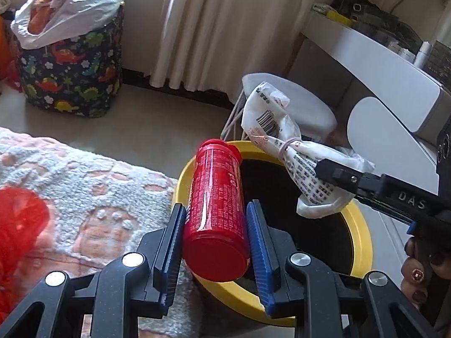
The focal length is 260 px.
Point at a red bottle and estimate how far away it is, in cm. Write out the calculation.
Position in the image: (215, 206)
Edges: (189, 210), (243, 210)
Apparent span = 243 - 189 = 54 px
Physical span ~ 2.5 cm
Depth = focal length * physical span / apparent span = 260 * 2.5 / 54 = 12.0 cm
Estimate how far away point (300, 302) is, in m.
0.07
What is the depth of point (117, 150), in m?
1.04
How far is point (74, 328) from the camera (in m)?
0.06
